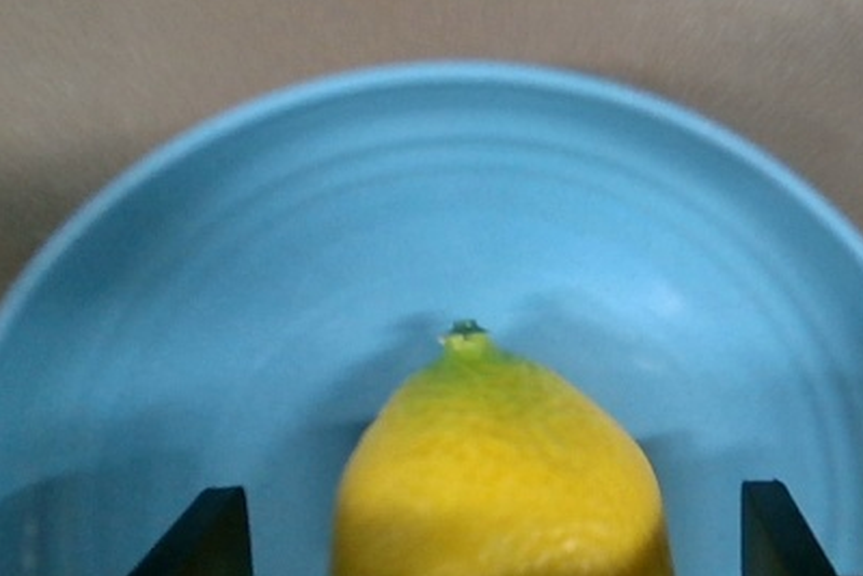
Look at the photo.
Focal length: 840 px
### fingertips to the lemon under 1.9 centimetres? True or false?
false

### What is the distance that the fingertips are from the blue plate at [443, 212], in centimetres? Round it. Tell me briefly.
About 6 centimetres.

